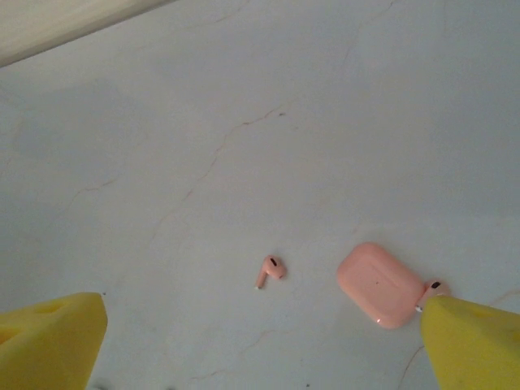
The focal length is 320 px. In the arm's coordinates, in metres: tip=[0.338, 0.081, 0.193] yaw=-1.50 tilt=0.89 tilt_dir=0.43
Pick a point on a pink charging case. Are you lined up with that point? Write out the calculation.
Pink charging case: at (380, 284)
Where the gripper would land if lowered straight down: (353, 309)
Offset right in the image ≈ 0.023 m
Offset up in the image ≈ 0.017 m
Image right, in the arm's axes = (cos(yaw), sin(yaw)) = (cos(-1.50), sin(-1.50)) = (0.071, -0.997)
Image up, in the arm's axes = (-sin(yaw), cos(yaw)) = (0.997, 0.071)
Move = offset right * image right + offset up * image up = 0.023 * (0.071, -0.997) + 0.017 * (0.997, 0.071) = (0.019, -0.022) m
Target = tip + move = (0.338, 0.081) + (0.019, -0.022) = (0.357, 0.059) m
Distance to move = sqrt(0.019^2 + (-0.022)^2) = 0.029 m
Lined up (within 0.02 m)? 0.029 >= 0.02, so no
